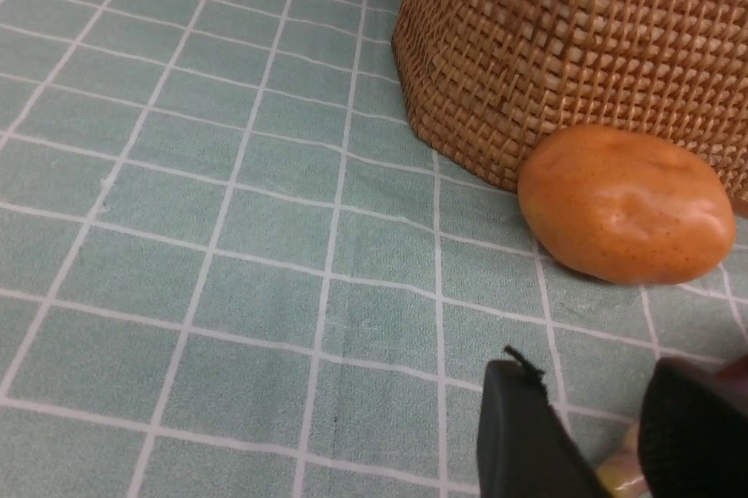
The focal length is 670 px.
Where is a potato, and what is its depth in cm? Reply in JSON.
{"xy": [626, 205], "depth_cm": 27.3}
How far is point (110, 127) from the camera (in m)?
0.314
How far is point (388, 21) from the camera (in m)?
0.441
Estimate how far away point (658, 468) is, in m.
0.113
